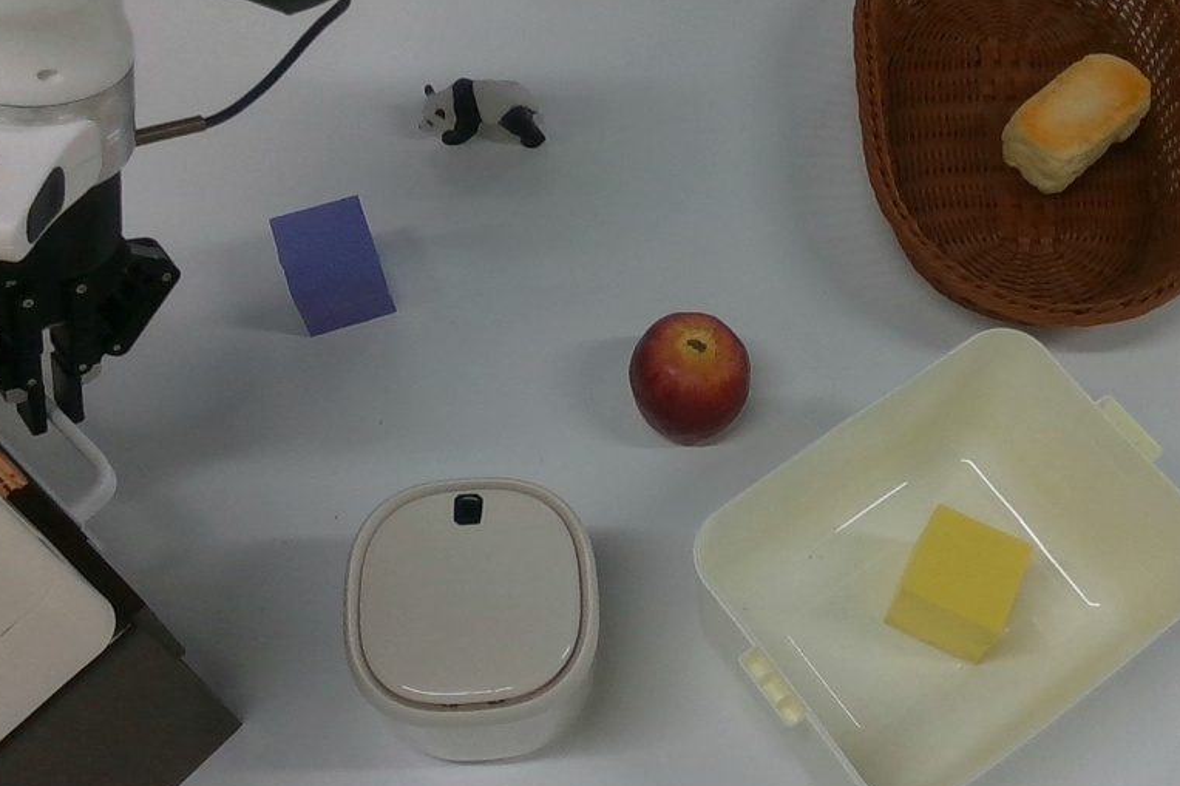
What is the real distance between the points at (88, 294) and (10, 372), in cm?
6.4
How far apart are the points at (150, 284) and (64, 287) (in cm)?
4.5
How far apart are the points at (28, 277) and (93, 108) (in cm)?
9.7
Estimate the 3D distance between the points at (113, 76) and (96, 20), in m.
0.029
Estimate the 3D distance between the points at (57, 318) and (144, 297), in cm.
4.3
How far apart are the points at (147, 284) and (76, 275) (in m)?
0.069
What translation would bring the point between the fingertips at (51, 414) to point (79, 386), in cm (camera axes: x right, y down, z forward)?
2.2, -1.5, -1.7
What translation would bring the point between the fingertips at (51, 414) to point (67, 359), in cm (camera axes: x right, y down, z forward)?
2.0, -2.9, -2.9
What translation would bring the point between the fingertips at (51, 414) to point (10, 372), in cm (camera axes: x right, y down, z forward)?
0.0, -2.1, -4.8
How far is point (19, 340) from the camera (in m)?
0.661
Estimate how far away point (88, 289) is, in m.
0.663
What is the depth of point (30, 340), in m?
0.666
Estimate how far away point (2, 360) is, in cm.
68.4
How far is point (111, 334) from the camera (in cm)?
70.7
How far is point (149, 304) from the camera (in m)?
0.706
